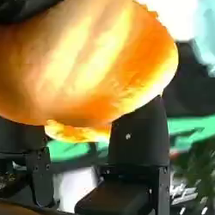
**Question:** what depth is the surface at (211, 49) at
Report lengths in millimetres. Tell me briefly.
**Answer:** The range from the camera to the surface at (211, 49) is 428 millimetres.

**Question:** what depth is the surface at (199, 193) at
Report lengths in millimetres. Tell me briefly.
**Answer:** The range from the camera to the surface at (199, 193) is 3871 millimetres.

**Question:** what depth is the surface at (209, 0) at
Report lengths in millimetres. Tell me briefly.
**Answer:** The range from the camera to the surface at (209, 0) is 420 millimetres.

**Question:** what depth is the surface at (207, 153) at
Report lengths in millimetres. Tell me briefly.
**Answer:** The range from the camera to the surface at (207, 153) is 3687 millimetres.

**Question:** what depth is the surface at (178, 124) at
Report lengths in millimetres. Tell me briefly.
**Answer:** The range from the camera to the surface at (178, 124) is 846 millimetres.

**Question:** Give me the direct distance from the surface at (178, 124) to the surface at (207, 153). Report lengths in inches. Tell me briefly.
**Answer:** Measured point to point, the surface at (178, 124) and the surface at (207, 153) are 119.2 inches apart.

